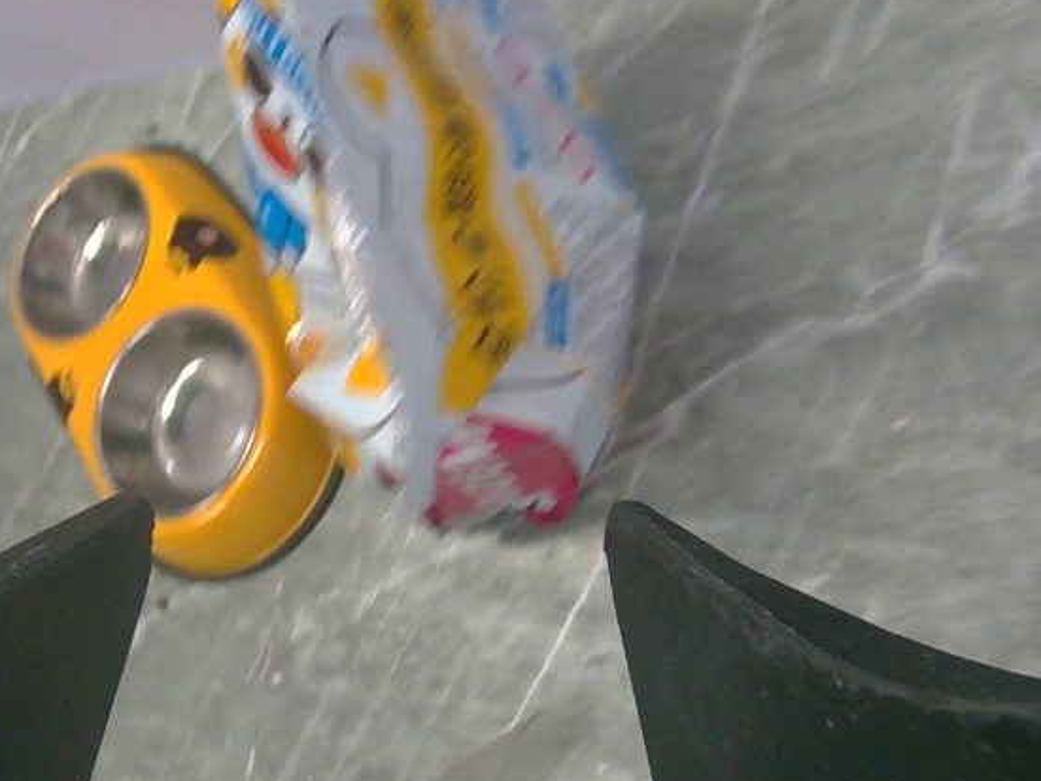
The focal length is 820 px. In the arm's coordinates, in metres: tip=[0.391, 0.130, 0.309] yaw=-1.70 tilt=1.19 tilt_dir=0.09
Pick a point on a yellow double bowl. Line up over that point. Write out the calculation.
Yellow double bowl: at (153, 318)
Going straight down, the gripper lands at: (686, 586)
Offset right in the image ≈ -0.324 m
Offset up in the image ≈ 0.181 m
Image right, in the arm's axes = (cos(yaw), sin(yaw)) = (cos(-1.70), sin(-1.70)) = (-0.129, -0.992)
Image up, in the arm's axes = (-sin(yaw), cos(yaw)) = (0.992, -0.129)
Move = offset right × image right + offset up × image up = -0.324 × (-0.129, -0.992) + 0.181 × (0.992, -0.129) = (0.221, 0.298) m
Target = tip + move = (0.391, 0.130) + (0.221, 0.298) = (0.612, 0.428) m
Length of the move = √(0.221² + 0.298²) = 0.371 m
Lined up before moving (within 0.02 m)? 0.371 ≥ 0.02, so no
